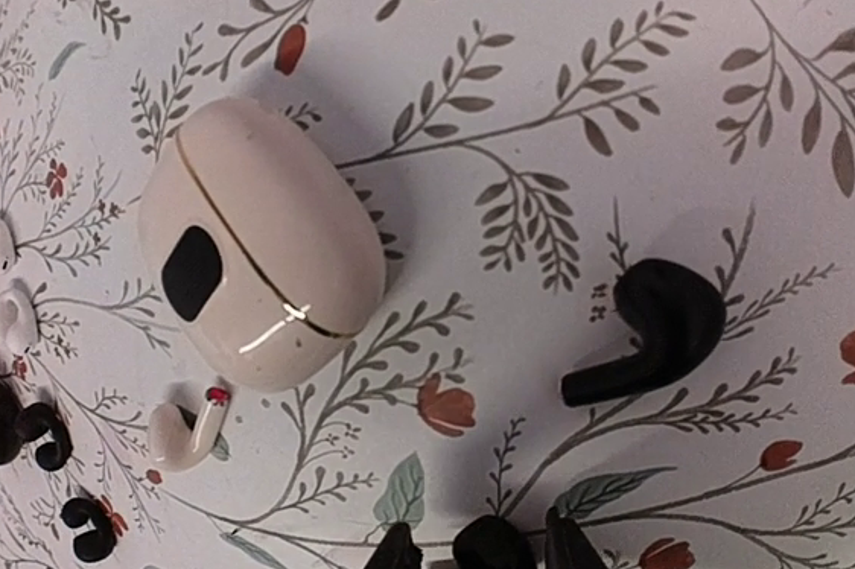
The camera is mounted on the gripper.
In this image, the closer of the tiny black earbud at pixel (493,557) and the cream case at pixel (260,265) to the gripper's fingertips is the tiny black earbud.
Horizontal move in the image needed to bring the white earbud at pixel (184,431) to the tiny black earbud at pixel (493,557): right.
Camera depth of the cream case at pixel (260,265) relative to the white earbud at pixel (184,431): closer.
Toward the tiny black earbud at pixel (493,557), the white earbud at pixel (184,431) must move in the image in this vertical direction: down.
